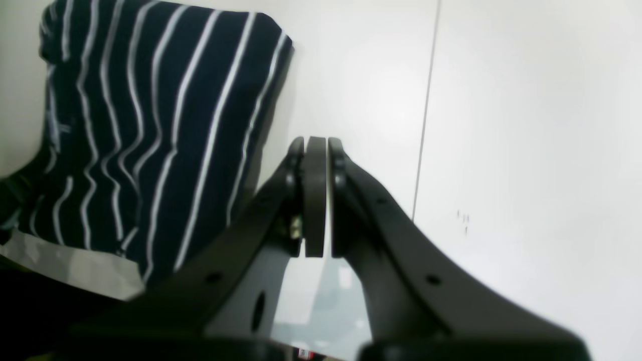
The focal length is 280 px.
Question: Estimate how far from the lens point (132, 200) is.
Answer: 25 cm

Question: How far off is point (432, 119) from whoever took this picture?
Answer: 20 cm

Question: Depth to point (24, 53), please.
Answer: 31 cm

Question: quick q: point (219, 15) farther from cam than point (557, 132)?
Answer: yes

